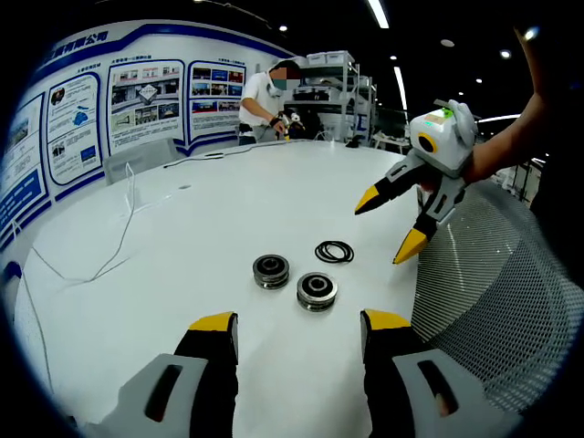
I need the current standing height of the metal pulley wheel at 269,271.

0.021 m

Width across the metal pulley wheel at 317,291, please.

0.037 m

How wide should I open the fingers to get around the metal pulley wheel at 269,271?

0.039 m

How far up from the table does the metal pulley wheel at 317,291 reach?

0.021 m

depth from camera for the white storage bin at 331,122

2.629 m

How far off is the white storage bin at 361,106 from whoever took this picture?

3.038 m

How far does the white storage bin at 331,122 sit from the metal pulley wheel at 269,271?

2.957 m

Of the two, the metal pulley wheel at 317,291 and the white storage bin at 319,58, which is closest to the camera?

the metal pulley wheel

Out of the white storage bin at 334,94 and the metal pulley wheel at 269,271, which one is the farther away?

the white storage bin

